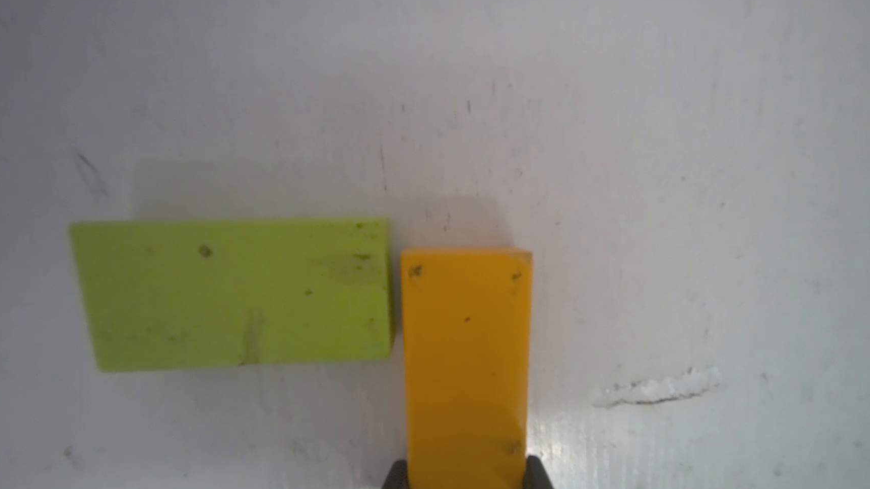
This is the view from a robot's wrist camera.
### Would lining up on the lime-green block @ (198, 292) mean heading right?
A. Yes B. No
B. No

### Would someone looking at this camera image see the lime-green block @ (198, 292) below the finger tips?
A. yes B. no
B. no

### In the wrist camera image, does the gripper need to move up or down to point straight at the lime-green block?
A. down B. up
B. up

